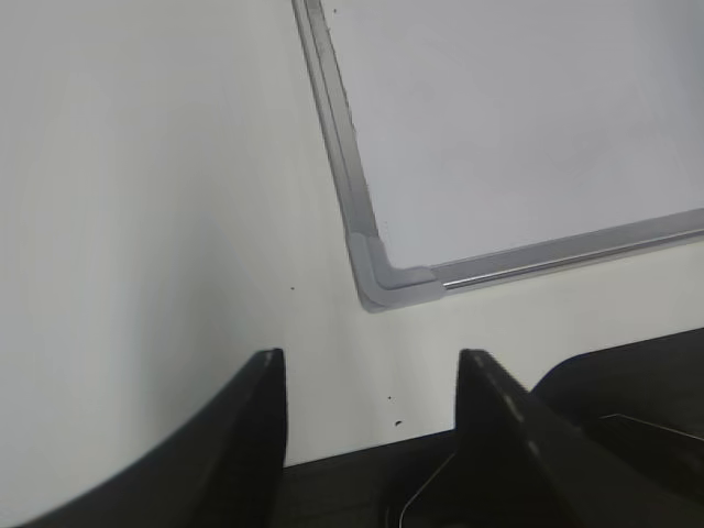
Query: Find the bare table and give the pixel. Format: JSON
Result: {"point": [144, 219]}
Query: How far is pixel (x=542, y=325) from where the picture was taken? Give it in inches. Roughly is fine. Format: JSON
Result: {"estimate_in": 13}
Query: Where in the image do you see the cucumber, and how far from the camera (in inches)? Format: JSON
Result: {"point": null, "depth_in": null}
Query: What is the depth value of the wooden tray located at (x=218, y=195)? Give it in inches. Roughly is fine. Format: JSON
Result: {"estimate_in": null}
